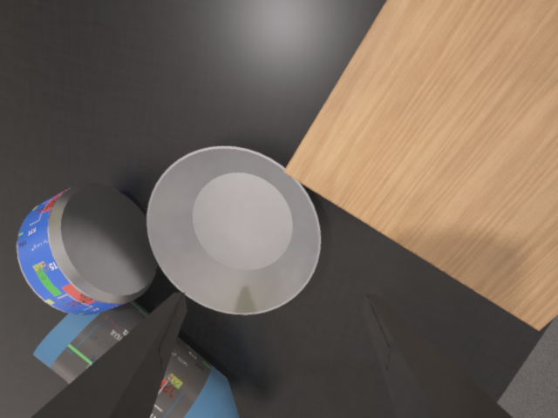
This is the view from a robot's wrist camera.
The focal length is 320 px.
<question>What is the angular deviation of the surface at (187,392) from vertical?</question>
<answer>25 deg.</answer>
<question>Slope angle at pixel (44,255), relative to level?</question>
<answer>17 deg.</answer>
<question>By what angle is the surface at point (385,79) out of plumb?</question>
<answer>90 deg.</answer>
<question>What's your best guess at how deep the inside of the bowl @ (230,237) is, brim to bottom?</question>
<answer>2.6cm.</answer>
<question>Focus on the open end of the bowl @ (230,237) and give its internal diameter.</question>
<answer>11.6cm.</answer>
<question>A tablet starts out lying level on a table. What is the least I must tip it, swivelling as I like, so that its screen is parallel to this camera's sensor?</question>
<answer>20 deg.</answer>
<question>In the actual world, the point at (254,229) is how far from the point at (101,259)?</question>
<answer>10.1cm.</answer>
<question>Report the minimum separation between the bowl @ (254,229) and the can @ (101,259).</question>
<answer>1.1cm.</answer>
